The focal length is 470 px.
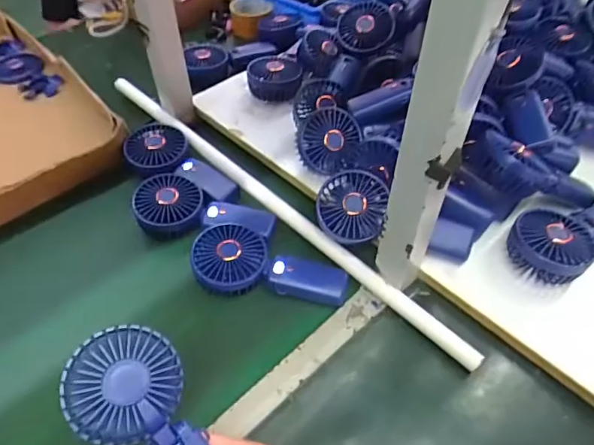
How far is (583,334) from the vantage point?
611 mm

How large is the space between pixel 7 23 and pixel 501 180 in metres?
0.897

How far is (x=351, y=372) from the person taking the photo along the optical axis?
0.474 metres

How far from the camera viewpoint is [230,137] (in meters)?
0.696

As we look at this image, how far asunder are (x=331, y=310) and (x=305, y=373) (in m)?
0.079

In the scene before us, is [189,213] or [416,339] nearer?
[416,339]

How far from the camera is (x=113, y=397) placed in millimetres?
333

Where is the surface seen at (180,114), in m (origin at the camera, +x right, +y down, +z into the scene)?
(-0.175, -0.162, 0.699)

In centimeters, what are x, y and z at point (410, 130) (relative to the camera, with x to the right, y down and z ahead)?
(9.0, -7.4, 37.2)

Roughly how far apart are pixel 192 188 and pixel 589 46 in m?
0.598

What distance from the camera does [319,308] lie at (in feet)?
1.743

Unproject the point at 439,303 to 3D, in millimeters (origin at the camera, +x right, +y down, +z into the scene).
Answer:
(161, 91, 526)

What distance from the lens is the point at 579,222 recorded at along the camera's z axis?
509mm

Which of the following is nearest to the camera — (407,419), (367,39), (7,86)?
(407,419)

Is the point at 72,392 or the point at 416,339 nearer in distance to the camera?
the point at 72,392

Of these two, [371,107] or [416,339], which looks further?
[371,107]

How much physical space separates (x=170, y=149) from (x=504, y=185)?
1.427 feet

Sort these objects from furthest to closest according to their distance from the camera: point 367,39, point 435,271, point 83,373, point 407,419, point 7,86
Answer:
point 7,86 → point 367,39 → point 435,271 → point 407,419 → point 83,373

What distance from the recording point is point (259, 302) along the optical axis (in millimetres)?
529

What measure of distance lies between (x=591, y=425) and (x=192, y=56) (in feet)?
2.473

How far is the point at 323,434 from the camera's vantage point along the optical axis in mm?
442

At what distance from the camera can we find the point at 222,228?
1.810 ft

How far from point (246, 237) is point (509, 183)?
0.983 ft
